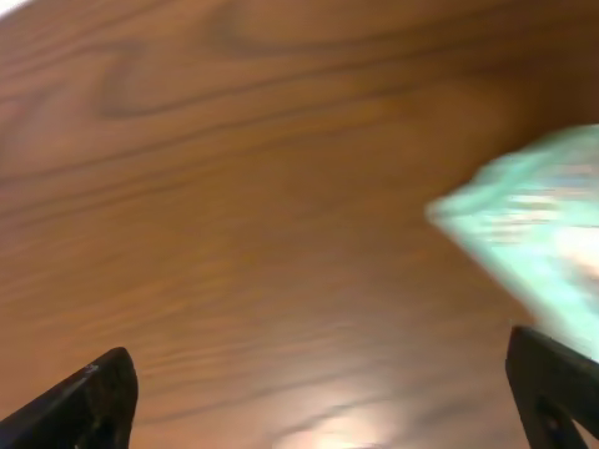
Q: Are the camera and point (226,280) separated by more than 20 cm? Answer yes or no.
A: Yes.
